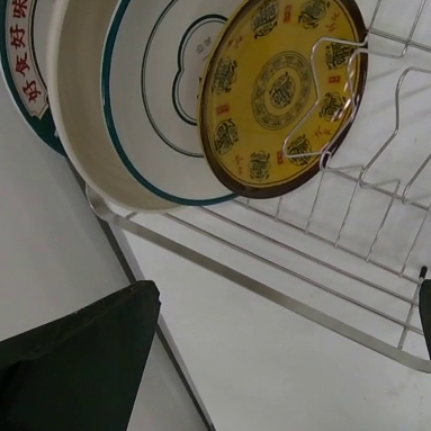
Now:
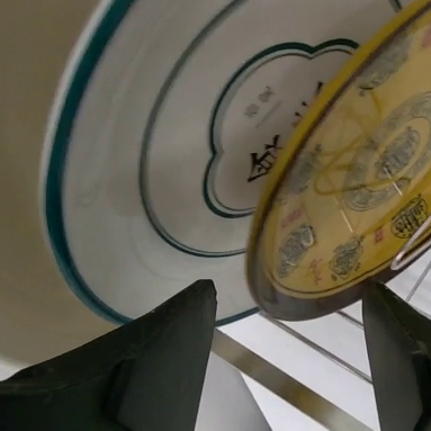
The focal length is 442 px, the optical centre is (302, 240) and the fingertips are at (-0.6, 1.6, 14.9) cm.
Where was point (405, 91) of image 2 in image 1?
[280, 46]
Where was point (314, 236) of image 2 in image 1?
[237, 134]
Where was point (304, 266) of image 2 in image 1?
[231, 155]
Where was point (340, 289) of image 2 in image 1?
[257, 186]
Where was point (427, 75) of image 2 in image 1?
[291, 41]
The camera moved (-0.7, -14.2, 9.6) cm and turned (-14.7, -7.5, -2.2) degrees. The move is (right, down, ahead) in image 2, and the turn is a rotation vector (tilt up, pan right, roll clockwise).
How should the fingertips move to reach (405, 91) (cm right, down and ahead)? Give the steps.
In image 1: (280, 46)
Lens distortion: small
Corrected for the turn = (280, 46) rotated by (14.7, 7.5, 2.2) degrees = (351, -111)
Disparity in y = -111 − 91 = -202 px
Pixels from centre = -111 − 240 = -351 px
Depth = (focal length × move down − pixels from centre × move ahead) ÷ disparity = (442 × (-14.2) − (-351) × 9.6) ÷ (-202) = (-6276.4 − (-3369.6)) ÷ (-202) = -2906.8 ÷ (-202) = 14.4 cm
Right of the camera = (x − centre x) × depth ÷ focal length = (405 − 302) × 14.4 ÷ 442 = 3.4 cm
Down from the camera = (y − centre y) × depth ÷ focal length = (91 − 240) × 14.4 ÷ 442 = -4.9 cm
From the fingertips = (right, down, depth) − fingertips = (3.4, -4.9, 14.4) − (-0.6, 1.6, 14.9) = (4.0, -6.5, -0.5) cm
Would closing now pinch that exact spot? no
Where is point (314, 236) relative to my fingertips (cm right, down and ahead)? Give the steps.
In image 1: (237, 134)
Lens distortion: small
Corrected for the turn = (237, 134) rotated by (14.7, 7.5, 2.2) degrees = (299, 3)
Disparity in y = 3 − 236 = -233 px
Pixels from centre = 3 − 240 = -237 px
Depth = (focal length × move down − pixels from centre × move ahead) ÷ disparity = (442 × (-14.2) − (-237) × 9.6) ÷ (-233) = (-6276.4 − (-2275.2)) ÷ (-233) = -4001.2 ÷ (-233) = 17.2 cm
Right of the camera = (x − centre x) × depth ÷ focal length = (314 − 302) × 17.2 ÷ 442 = 0.5 cm
Down from the camera = (y − centre y) × depth ÷ focal length = (236 − 240) × 17.2 ÷ 442 = -0.2 cm
From the fingertips = (right, down, depth) − fingertips = (0.5, -0.2, 17.2) − (-0.6, 1.6, 14.9) = (1.1, -1.8, 2.3) cm
Would closing now pinch that exact spot? no
